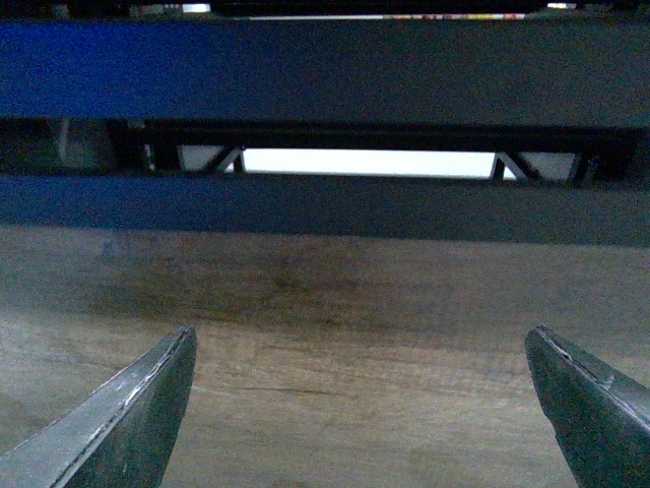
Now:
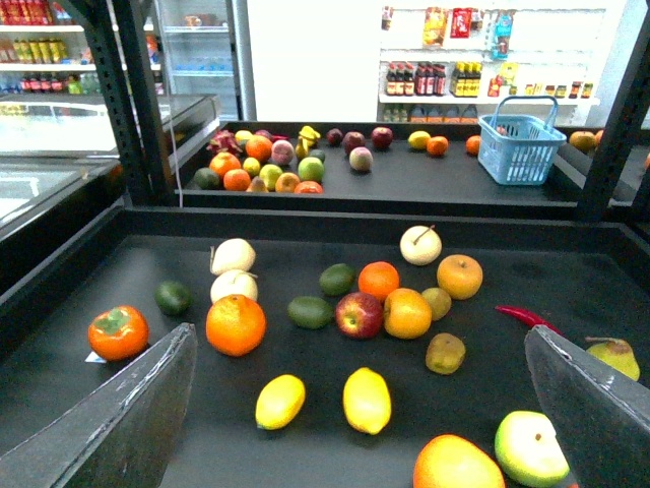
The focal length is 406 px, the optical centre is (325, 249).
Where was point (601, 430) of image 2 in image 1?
on the gripper
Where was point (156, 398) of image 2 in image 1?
on the gripper
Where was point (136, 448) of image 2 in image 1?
on the gripper
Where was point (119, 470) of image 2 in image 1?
on the gripper
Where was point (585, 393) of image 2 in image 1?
on the gripper
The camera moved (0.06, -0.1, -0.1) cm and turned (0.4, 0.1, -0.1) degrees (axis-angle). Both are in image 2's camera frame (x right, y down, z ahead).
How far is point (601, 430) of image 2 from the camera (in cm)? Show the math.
Match in image 1: it moves with the camera, so can't triangulate
Depth by eye ≈ 7.6 cm
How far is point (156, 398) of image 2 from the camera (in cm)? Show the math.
Match in image 1: it moves with the camera, so can't triangulate
Depth by eye ≈ 8.0 cm
